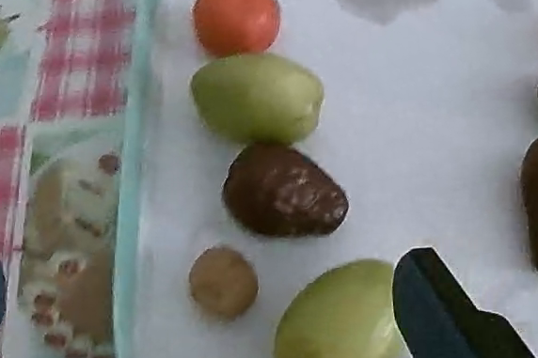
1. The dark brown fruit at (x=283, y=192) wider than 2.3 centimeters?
Yes.
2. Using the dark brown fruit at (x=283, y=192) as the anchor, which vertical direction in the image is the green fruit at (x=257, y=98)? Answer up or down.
up
